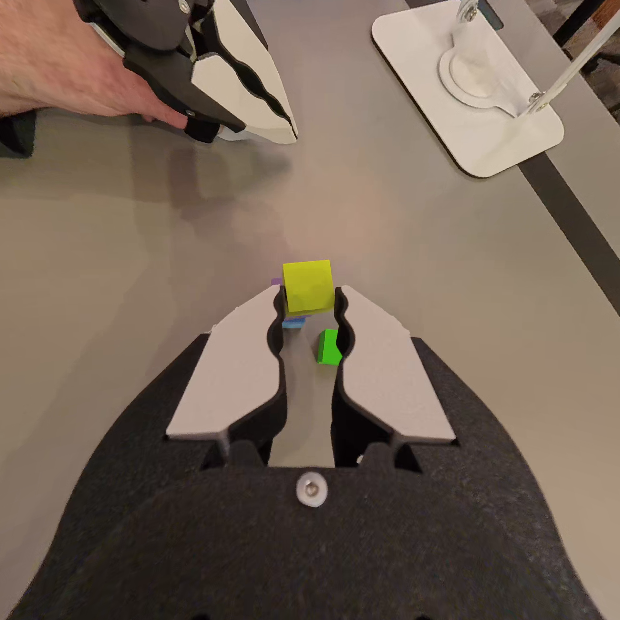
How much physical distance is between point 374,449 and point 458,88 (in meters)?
0.393

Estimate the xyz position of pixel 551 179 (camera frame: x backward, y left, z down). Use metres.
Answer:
(-0.296, -0.275, -0.149)

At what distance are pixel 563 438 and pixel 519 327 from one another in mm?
103

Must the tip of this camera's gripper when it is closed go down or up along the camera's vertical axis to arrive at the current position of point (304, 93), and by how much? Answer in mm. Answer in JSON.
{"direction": "up", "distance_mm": 213}

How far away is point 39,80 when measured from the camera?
0.546 ft

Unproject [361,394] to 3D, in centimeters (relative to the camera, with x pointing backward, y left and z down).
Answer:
(-7.2, -1.4, 2.3)

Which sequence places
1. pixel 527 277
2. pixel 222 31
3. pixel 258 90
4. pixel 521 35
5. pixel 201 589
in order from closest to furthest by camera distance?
pixel 201 589 < pixel 222 31 < pixel 258 90 < pixel 527 277 < pixel 521 35

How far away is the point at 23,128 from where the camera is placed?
212 millimetres

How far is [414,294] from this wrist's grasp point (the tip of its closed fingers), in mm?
137

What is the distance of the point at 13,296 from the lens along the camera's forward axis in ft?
0.618

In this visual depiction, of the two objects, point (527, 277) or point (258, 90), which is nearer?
point (258, 90)

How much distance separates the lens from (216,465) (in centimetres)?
6.3

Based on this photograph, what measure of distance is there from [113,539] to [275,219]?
0.738 feet

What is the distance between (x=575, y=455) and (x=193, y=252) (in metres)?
0.377

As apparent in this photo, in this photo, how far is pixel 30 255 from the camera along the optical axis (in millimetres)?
196

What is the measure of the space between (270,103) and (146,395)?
0.757 feet

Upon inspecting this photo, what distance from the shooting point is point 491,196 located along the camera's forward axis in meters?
0.278

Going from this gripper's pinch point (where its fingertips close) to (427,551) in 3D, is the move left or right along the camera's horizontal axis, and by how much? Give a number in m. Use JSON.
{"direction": "right", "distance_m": 0.018}

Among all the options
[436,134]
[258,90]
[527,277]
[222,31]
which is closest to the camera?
[222,31]

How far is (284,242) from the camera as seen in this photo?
23.1 cm

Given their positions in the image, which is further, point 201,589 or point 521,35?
point 521,35

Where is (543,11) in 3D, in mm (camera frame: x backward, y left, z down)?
(-1559, -1401, -1788)

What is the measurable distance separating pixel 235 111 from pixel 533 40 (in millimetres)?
439

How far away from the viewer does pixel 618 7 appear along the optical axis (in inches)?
59.01

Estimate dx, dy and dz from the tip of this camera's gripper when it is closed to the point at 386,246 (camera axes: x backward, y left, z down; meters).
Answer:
(-0.103, -0.072, -0.050)

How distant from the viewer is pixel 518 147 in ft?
0.961

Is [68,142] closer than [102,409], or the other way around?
[102,409]
